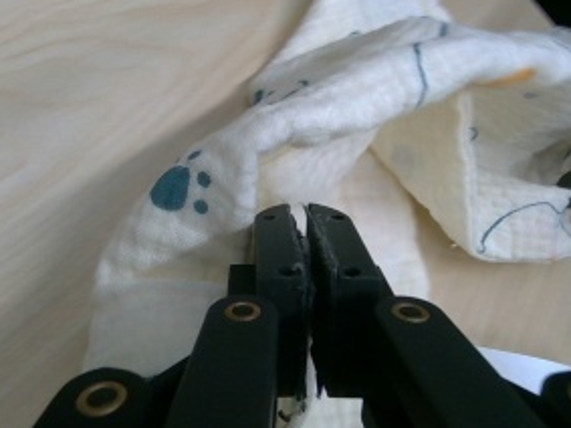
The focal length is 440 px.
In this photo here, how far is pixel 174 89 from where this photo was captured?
15.5 centimetres

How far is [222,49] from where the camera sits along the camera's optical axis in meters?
0.17

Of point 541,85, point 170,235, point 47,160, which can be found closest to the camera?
point 170,235

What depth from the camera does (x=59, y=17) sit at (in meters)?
0.14

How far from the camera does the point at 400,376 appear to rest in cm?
6.2

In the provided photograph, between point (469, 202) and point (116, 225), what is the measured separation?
129mm

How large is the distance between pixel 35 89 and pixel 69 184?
3.3cm

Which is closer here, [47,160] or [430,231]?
[47,160]

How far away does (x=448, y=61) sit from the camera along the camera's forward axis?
0.14 m

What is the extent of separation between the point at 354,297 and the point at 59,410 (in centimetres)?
4.9

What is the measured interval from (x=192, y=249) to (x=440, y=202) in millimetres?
114

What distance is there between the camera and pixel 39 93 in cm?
13.1

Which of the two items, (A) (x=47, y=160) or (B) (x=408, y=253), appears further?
(B) (x=408, y=253)

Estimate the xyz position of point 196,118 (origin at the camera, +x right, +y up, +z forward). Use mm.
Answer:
(-32, 34, 155)

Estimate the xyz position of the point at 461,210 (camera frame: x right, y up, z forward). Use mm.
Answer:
(68, 1, 174)

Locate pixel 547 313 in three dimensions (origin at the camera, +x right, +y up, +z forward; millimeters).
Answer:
(122, -47, 210)

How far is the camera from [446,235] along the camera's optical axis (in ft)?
0.64

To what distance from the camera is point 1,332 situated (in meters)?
0.11

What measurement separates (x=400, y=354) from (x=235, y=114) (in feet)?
0.40

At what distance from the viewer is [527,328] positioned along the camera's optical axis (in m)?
0.20

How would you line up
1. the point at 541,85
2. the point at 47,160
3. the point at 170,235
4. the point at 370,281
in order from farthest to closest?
the point at 541,85 → the point at 47,160 → the point at 170,235 → the point at 370,281

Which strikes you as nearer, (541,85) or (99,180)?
(99,180)

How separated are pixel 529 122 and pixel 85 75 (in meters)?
0.18
